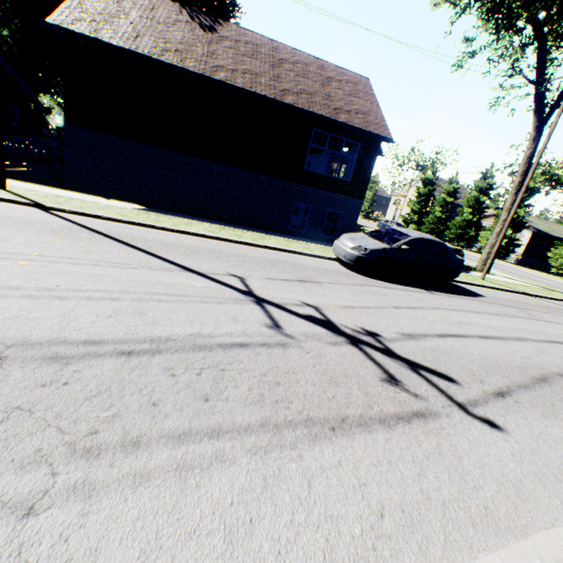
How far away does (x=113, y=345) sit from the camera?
2967 mm

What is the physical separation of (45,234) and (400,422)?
7.17 metres

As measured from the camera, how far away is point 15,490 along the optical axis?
1590 millimetres

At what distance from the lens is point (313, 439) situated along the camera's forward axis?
7.90 ft

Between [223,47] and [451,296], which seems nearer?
[451,296]

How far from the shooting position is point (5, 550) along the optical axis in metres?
1.36

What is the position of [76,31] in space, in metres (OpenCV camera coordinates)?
(-8.16, -9.99, 11.23)

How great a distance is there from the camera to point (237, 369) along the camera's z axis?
10.1 feet

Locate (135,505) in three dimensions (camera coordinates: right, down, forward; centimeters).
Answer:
(-86, 132, 166)

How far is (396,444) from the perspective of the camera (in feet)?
8.54

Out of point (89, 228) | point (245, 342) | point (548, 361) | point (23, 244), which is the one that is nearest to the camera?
point (245, 342)

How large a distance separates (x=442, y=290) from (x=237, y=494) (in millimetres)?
9923

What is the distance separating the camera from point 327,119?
14.3 metres

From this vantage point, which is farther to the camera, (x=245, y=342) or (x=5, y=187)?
(x=5, y=187)

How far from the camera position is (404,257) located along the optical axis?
9.36m

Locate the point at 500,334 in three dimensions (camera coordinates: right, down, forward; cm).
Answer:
(507, 123, 650)

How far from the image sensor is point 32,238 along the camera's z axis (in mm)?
5383

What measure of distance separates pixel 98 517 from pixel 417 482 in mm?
2248

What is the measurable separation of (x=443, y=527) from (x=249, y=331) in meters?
2.71

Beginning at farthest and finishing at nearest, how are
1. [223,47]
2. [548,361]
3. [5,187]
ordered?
[223,47] > [5,187] > [548,361]

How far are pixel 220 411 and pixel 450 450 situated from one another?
2.22m

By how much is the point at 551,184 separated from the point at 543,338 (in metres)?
66.7

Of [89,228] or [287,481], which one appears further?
[89,228]
